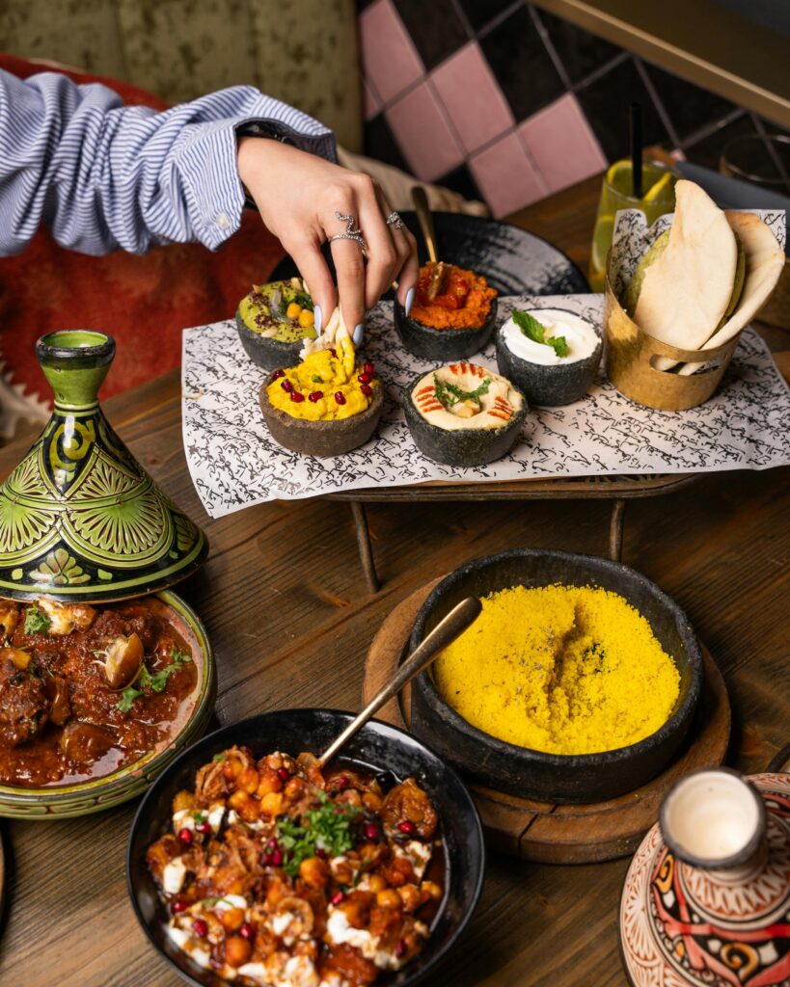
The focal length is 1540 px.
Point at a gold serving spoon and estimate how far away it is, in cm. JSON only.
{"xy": [411, 667], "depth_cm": 105.7}
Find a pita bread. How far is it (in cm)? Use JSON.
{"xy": [691, 273], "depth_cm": 124.8}
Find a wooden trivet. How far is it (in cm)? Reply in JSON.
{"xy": [552, 819], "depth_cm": 105.8}
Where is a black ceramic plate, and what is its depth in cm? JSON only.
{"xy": [488, 256], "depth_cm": 152.4}
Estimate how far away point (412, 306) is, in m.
1.365
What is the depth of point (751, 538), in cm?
132.2
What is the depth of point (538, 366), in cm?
127.4
